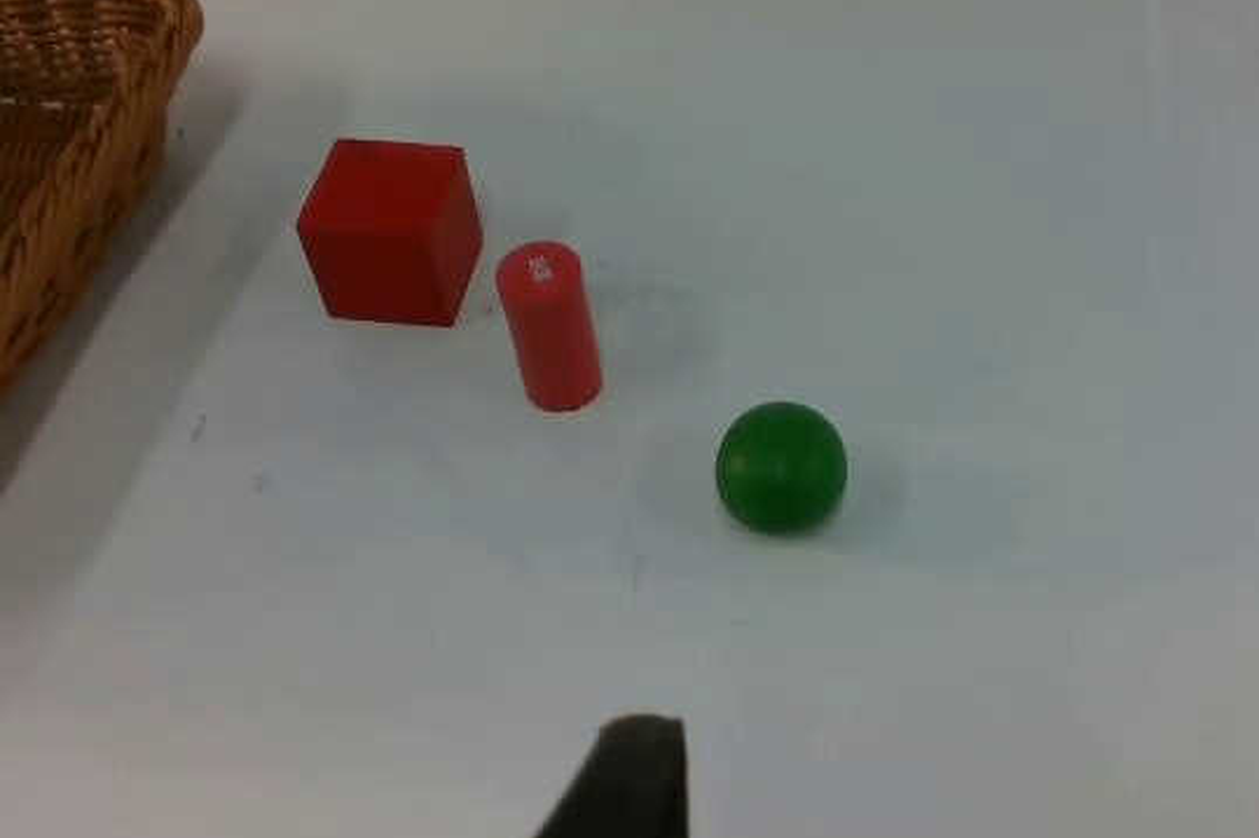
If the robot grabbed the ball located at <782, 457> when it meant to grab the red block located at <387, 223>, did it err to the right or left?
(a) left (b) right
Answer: b
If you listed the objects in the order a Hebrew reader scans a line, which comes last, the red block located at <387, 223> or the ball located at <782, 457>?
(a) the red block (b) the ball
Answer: a
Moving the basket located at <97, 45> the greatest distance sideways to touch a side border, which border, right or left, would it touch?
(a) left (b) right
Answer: b
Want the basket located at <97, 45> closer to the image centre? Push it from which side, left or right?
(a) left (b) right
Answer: a
